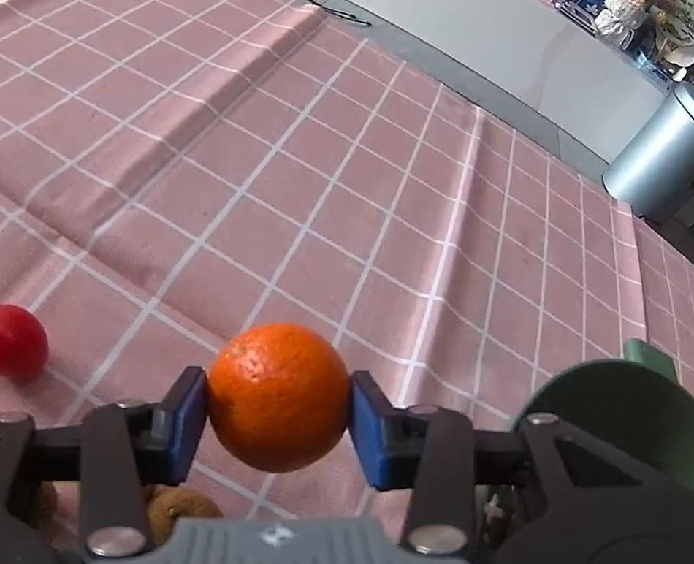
What's the camera depth reading for the green bowl at (x=674, y=418)? Use mm. Reply in plain English. Estimated at 212 millimeters.
I'd like to know how much farther pixel (x=410, y=111) is than pixel (x=4, y=247) from where the camera is. Use mm. Reply in plain English. Approximately 197 millimeters.
depth from camera for pixel (x=519, y=232)
Use mm. Reply in plain English. Estimated at 363 millimeters.
Which object lies further away from the lens, pixel (x=145, y=61) or pixel (x=394, y=437)? Reply in plain English. It's pixel (x=145, y=61).
Pixel (x=246, y=117) or pixel (x=624, y=467): which one is nearer the camera? Reply in plain English. It's pixel (x=624, y=467).
